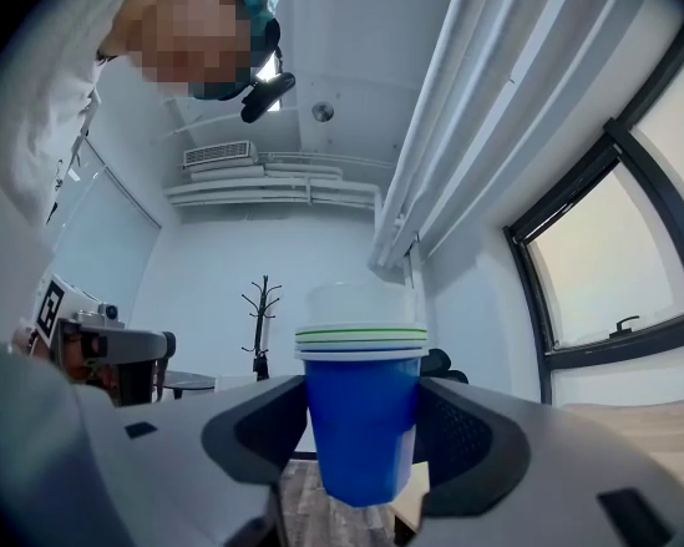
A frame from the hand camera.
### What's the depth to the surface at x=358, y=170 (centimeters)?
220.3 centimeters.

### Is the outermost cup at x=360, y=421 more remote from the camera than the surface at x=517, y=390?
No.

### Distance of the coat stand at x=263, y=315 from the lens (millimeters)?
1744 millimeters.

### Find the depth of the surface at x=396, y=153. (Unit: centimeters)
209.8 centimeters.

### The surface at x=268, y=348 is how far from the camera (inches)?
67.3 inches.

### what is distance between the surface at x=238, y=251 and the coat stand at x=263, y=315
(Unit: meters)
0.925 meters.

